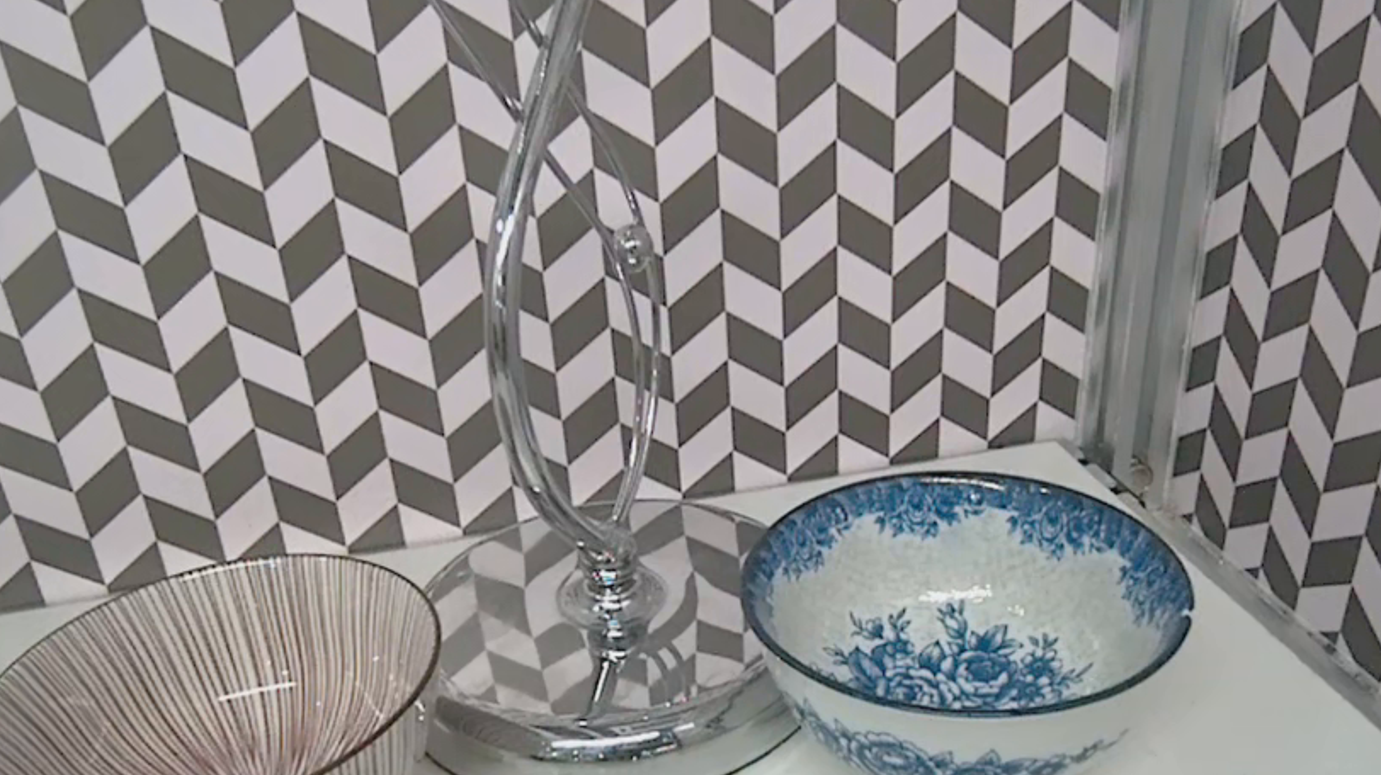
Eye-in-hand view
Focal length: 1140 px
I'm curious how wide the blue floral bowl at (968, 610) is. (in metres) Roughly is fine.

approximately 0.13 metres

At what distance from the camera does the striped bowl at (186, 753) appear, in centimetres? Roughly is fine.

approximately 37 centimetres

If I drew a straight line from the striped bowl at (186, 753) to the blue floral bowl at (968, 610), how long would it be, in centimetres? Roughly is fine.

approximately 26 centimetres

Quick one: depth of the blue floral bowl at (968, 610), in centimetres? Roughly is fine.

approximately 39 centimetres

